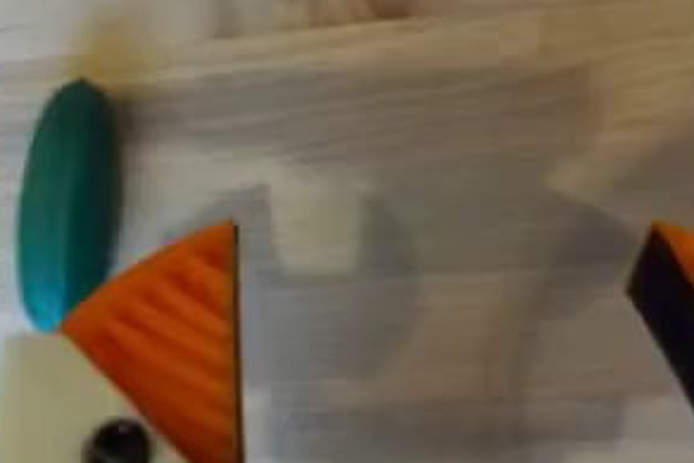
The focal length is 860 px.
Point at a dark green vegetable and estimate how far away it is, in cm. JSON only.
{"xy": [67, 195], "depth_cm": 29.8}
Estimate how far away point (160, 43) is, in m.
0.33
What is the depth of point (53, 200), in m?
0.30
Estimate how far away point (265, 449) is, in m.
0.33
